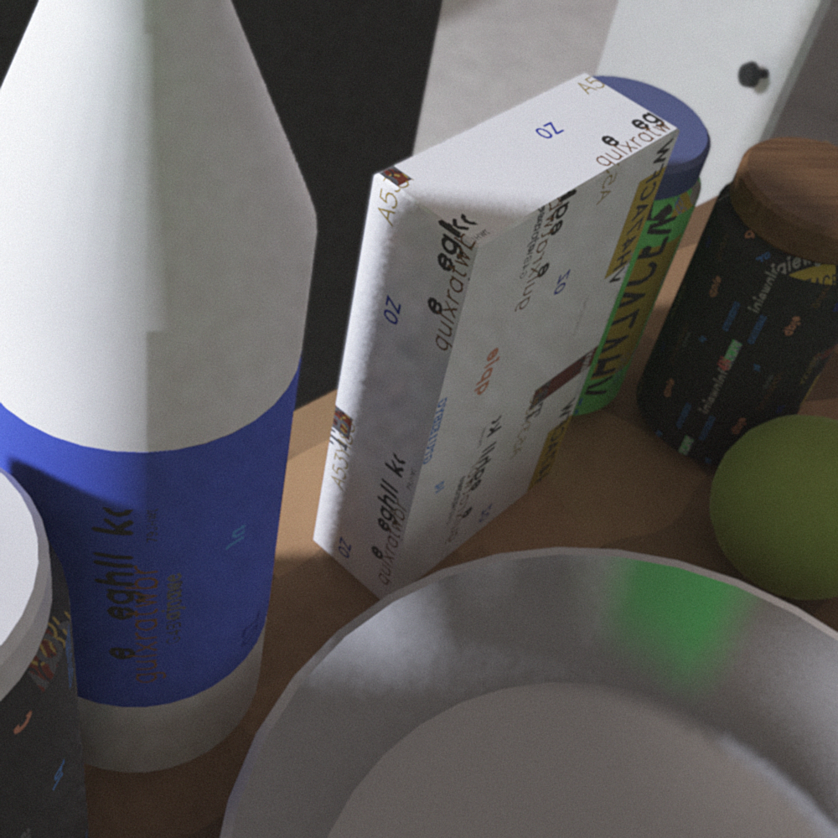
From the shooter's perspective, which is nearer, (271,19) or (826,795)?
(826,795)

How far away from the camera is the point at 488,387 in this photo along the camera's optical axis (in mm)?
367

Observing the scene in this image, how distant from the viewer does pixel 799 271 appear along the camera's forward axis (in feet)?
1.364

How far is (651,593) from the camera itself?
15.68 inches

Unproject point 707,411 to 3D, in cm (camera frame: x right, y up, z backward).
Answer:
(11.5, 0.3, -46.9)

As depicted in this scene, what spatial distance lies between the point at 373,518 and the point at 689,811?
0.139m

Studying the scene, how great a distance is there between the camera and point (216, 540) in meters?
0.290

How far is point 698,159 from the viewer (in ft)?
1.368

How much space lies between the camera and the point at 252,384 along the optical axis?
257 millimetres

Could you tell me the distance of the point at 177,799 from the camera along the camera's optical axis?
1.180ft

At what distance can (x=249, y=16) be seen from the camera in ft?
2.536

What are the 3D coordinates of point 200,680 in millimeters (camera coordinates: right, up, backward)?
(-62, -74, -336)

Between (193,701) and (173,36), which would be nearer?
(173,36)

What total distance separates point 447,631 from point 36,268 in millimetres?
202

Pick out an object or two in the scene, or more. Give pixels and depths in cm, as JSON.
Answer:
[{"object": "jar", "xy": [750, 304], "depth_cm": 43.0}]

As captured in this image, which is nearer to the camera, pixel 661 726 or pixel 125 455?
pixel 125 455

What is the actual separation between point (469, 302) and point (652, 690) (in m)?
0.167

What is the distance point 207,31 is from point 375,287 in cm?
13.1
